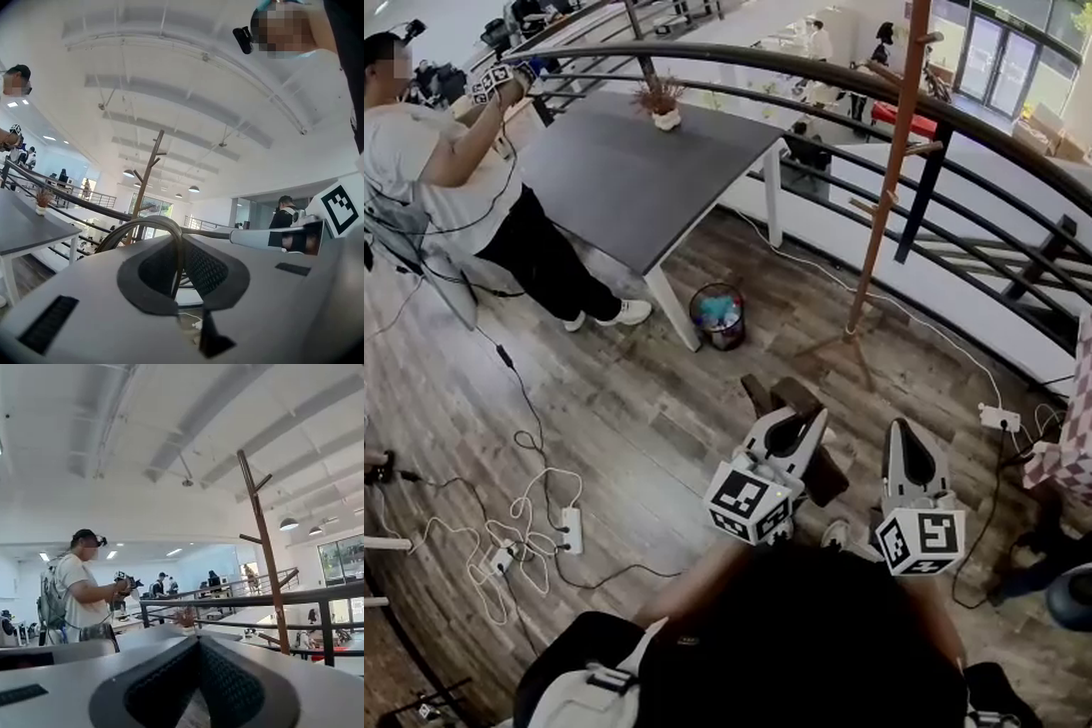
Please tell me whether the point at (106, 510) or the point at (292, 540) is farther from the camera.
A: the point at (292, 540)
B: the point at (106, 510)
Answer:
A
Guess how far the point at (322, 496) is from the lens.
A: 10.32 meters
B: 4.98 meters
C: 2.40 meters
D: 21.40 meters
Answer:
B
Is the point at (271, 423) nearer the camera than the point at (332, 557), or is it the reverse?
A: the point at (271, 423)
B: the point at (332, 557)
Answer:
A
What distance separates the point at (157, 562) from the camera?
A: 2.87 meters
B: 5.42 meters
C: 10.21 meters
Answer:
B
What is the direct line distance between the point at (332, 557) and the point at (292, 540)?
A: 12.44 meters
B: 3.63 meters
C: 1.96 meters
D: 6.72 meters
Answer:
C
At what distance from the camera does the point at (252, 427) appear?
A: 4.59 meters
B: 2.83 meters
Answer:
B
